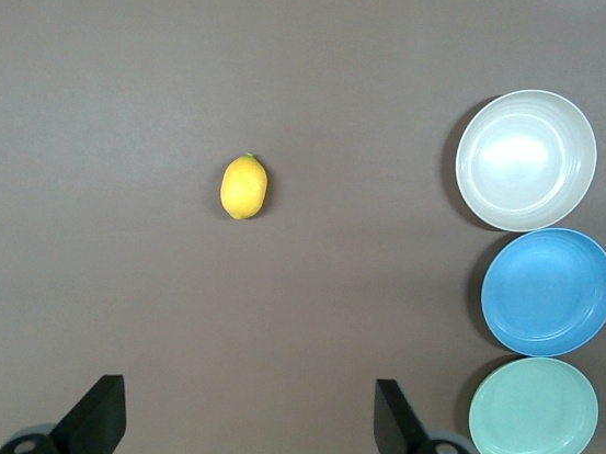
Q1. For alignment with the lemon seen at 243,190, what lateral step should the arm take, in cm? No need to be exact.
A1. 4 cm left.

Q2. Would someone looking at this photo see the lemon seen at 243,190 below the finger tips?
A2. No.

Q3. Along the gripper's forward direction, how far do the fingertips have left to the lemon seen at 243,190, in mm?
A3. 419 mm.

